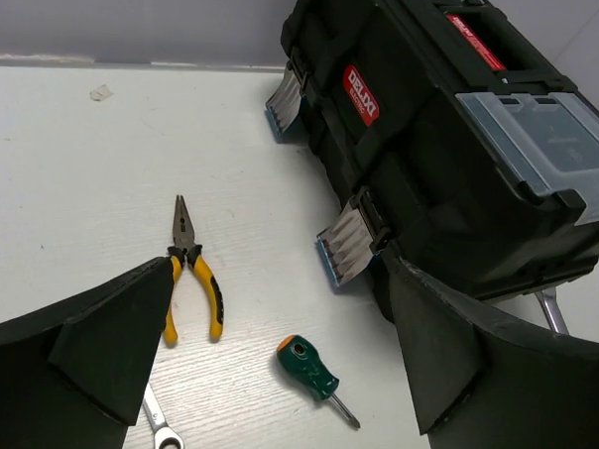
the small wrench @ (160, 428) observed depth ... 11.8 inches.
distance the small wrench @ (160, 428) to the green screwdriver @ (315, 367) ... 5.2 inches.
the green screwdriver @ (315, 367) camera depth ... 13.2 inches.
nearer to lens (the spot at (199, 70) / the spot at (396, 116)) ... The spot at (396, 116).
nearest to cam (the spot at (263, 115)|the spot at (313, 96)) ... The spot at (313, 96).
depth reading for the spot at (395, 54) ... 13.4 inches.
